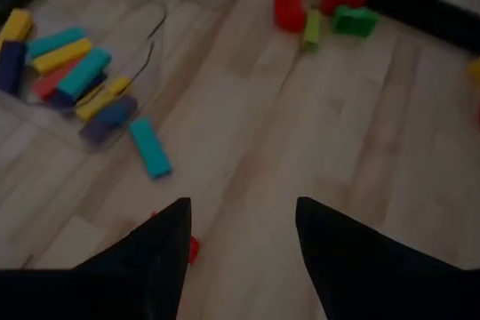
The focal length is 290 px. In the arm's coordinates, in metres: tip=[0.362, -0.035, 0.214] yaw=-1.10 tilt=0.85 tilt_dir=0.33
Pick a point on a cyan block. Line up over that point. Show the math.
Cyan block: pixel (92, 63)
Going straight down, the gripper lands at: (198, 278)
Gap right in the image: about -0.141 m
Gap up in the image: about 0.237 m
Image right, in the arm's axes = (cos(yaw), sin(yaw)) = (cos(-1.10), sin(-1.10)) = (0.454, -0.891)
Image up, in the arm's axes = (-sin(yaw), cos(yaw)) = (0.891, 0.454)
Move = gap right * image right + gap up * image up = -0.141 * (0.454, -0.891) + 0.237 * (0.891, 0.454) = (0.147, 0.233) m
Goal = tip + move = (0.362, -0.035) + (0.147, 0.233) = (0.509, 0.198) m
Length of the move = sqrt(0.147^2 + 0.233^2) = 0.275 m
Lined up before the move (within 0.02 m)? 0.275 >= 0.02, so no
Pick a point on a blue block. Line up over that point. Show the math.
Blue block: pixel (158, 167)
Going straight down, the gripper lands at: (198, 278)
Gap right in the image: about -0.051 m
Gap up in the image: about 0.114 m
Image right, in the arm's axes = (cos(yaw), sin(yaw)) = (cos(-1.10), sin(-1.10)) = (0.454, -0.891)
Image up, in the arm's axes = (-sin(yaw), cos(yaw)) = (0.891, 0.454)
Move = gap right * image right + gap up * image up = -0.051 * (0.454, -0.891) + 0.114 * (0.891, 0.454) = (0.078, 0.097) m
Goal = tip + move = (0.362, -0.035) + (0.078, 0.097) = (0.440, 0.062) m
Length of the move = sqrt(0.078^2 + 0.097^2) = 0.124 m
Lined up before the move (within 0.02 m)? 0.124 >= 0.02, so no
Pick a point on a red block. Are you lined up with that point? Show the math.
Red block: pixel (45, 84)
Going straight down, the gripper lands at: (198, 278)
Gap right in the image: about -0.194 m
Gap up in the image: about 0.210 m
Image right, in the arm's axes = (cos(yaw), sin(yaw)) = (cos(-1.10), sin(-1.10)) = (0.454, -0.891)
Image up, in the arm's axes = (-sin(yaw), cos(yaw)) = (0.891, 0.454)
Move = gap right * image right + gap up * image up = -0.194 * (0.454, -0.891) + 0.210 * (0.891, 0.454) = (0.099, 0.268) m
Goal = tip + move = (0.362, -0.035) + (0.099, 0.268) = (0.461, 0.233) m
Length of the move = sqrt(0.099^2 + 0.268^2) = 0.286 m
Lined up (within 0.02 m)? 0.286 >= 0.02, so no
